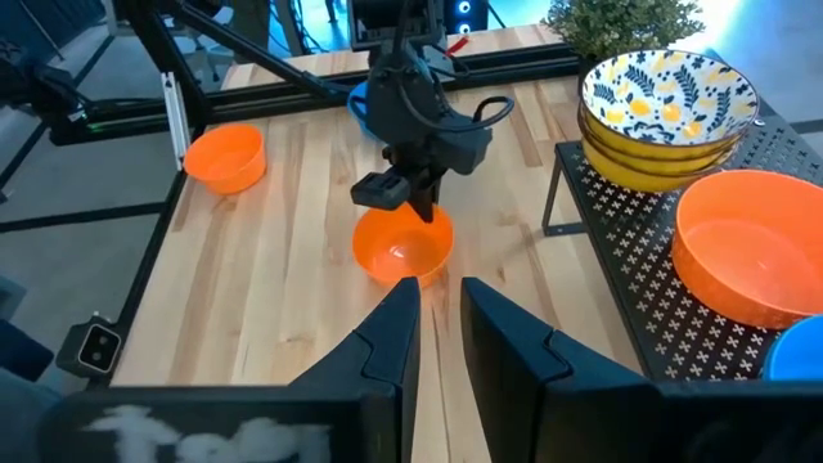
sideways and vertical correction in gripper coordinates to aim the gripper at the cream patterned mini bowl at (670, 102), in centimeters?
21.4 cm to the right, then 3.3 cm up
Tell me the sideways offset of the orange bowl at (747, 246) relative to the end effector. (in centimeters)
24.6 cm to the right
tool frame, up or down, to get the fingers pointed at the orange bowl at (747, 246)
Down
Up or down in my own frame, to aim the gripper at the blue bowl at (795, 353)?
Down
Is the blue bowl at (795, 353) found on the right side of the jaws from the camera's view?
Yes
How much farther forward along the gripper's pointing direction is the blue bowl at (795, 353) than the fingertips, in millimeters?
95 mm
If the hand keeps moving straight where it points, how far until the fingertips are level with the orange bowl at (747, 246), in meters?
0.195 m
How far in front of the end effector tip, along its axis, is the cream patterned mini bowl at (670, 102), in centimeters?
27.8 cm
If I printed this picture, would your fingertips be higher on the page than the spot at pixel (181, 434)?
Yes
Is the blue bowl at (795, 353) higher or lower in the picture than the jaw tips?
Lower
